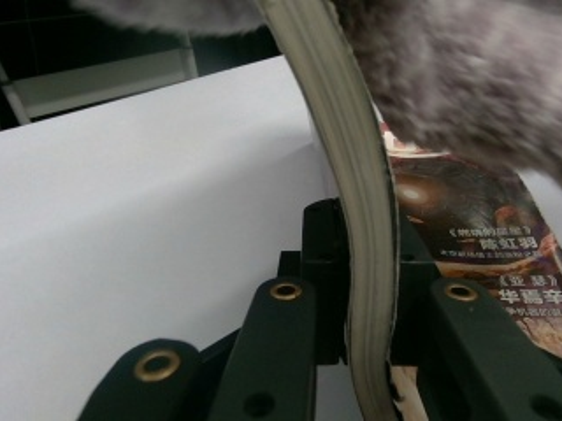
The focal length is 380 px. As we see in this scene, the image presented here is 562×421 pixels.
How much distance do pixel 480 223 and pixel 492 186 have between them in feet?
0.112

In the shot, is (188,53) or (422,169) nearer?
(422,169)

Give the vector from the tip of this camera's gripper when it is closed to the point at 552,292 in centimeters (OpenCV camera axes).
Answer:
(9.3, 2.6, 3.6)

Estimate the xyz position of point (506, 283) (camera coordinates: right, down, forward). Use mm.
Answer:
(96, 31, 155)

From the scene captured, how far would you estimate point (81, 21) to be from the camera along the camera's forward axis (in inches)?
60.11

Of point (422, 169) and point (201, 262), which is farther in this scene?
point (422, 169)

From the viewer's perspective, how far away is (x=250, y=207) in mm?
234

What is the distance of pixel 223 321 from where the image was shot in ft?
0.544

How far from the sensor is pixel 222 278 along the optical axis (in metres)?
0.187

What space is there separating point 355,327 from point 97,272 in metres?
0.165

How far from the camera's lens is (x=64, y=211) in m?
0.246

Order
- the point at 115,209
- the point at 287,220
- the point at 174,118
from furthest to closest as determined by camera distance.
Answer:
the point at 174,118, the point at 115,209, the point at 287,220

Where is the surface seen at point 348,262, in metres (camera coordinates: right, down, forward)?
(0.015, 0.011, 0.081)

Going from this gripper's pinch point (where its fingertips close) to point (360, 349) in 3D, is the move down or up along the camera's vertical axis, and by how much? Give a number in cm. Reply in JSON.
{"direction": "down", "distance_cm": 1.9}

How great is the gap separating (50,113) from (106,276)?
167.6 centimetres

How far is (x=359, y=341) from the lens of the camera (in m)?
0.072

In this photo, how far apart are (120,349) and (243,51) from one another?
6.538 feet

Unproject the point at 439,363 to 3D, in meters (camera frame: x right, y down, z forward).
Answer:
(0.029, 0.028, 0.068)

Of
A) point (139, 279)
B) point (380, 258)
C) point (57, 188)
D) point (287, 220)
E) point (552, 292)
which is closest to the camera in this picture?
point (380, 258)

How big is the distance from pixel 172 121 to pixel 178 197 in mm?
133

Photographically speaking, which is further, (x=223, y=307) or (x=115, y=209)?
(x=115, y=209)

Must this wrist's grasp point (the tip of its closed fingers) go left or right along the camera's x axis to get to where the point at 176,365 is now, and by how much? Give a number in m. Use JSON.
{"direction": "left", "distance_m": 0.035}

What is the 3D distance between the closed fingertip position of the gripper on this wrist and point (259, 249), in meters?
0.096

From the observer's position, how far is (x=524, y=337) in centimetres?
5.7

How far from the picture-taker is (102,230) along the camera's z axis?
0.227 metres

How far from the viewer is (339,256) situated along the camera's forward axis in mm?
83

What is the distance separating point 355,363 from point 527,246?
5.59 inches
